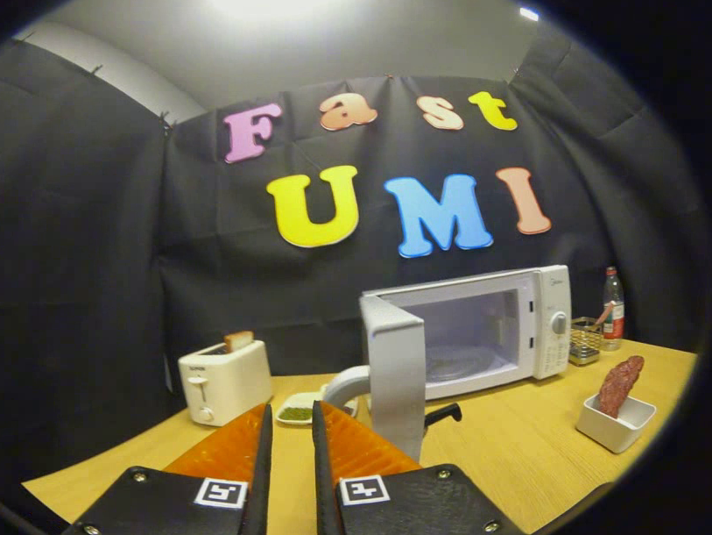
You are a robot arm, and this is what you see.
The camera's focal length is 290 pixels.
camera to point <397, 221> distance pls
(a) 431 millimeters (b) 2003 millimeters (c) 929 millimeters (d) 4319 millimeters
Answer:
(c) 929 millimeters
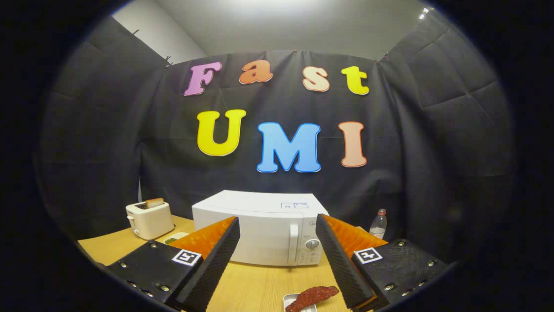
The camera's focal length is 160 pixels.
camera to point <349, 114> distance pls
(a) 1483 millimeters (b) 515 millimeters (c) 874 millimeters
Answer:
(c) 874 millimeters
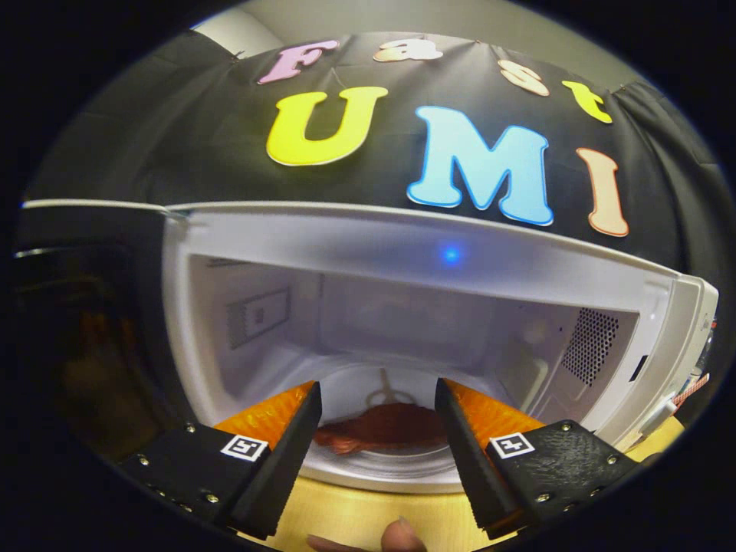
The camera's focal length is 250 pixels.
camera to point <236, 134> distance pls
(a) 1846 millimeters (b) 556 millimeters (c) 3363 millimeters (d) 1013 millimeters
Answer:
(b) 556 millimeters
